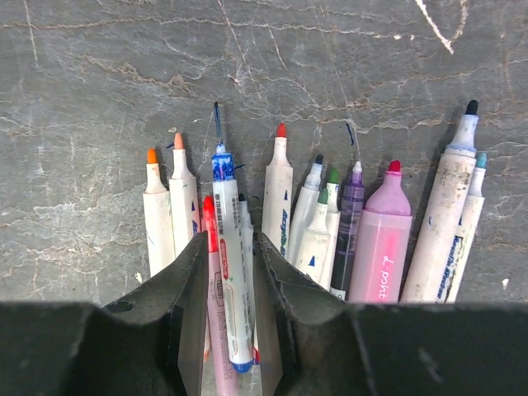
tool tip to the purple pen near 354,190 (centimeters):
6.5
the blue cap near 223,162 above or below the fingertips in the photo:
above
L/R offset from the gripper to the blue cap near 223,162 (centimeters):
0.4 left
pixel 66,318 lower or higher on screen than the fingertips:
lower
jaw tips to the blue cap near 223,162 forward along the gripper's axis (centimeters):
3.2
